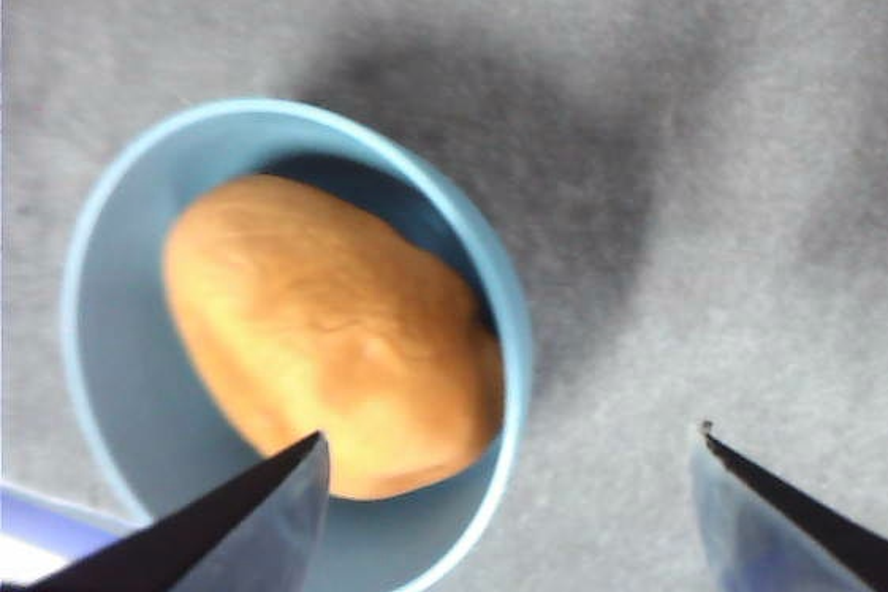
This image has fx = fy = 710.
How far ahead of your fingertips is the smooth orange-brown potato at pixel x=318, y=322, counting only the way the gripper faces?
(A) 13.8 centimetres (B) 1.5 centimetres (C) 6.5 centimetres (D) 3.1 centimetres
D
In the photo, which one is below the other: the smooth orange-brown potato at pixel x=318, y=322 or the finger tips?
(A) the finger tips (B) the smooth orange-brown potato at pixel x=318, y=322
A
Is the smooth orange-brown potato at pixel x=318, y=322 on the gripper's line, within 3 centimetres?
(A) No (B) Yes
A
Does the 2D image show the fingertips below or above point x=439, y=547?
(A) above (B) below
A
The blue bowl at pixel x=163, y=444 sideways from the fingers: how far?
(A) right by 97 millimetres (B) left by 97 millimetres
B
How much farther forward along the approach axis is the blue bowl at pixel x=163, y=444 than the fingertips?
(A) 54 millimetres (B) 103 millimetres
A
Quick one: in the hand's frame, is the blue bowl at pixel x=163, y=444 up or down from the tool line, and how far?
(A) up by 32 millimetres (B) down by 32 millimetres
B
